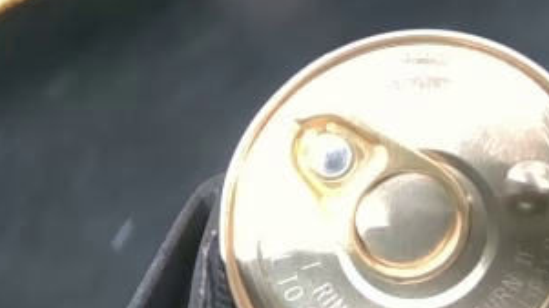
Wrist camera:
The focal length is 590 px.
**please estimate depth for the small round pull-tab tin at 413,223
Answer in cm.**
Maybe 9.6 centimetres.

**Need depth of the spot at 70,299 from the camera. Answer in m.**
Depth: 0.188 metres.

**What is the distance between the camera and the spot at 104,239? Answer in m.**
Close to 0.189 metres.

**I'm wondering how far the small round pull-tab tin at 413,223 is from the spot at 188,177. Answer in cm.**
Estimated: 10.7 centimetres.

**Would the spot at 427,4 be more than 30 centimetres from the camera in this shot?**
No

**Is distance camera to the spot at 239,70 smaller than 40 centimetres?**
Yes

